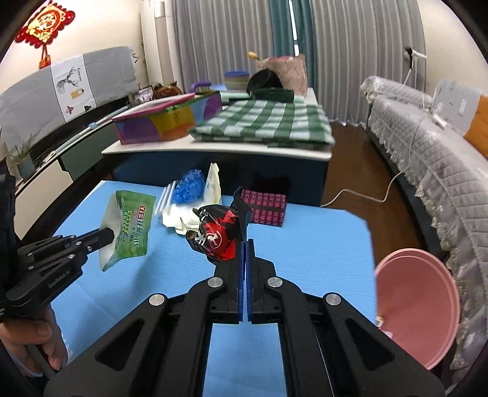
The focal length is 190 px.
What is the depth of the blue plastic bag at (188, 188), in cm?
34.6
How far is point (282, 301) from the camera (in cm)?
6.7
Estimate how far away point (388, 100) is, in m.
0.915
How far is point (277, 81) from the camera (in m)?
0.583
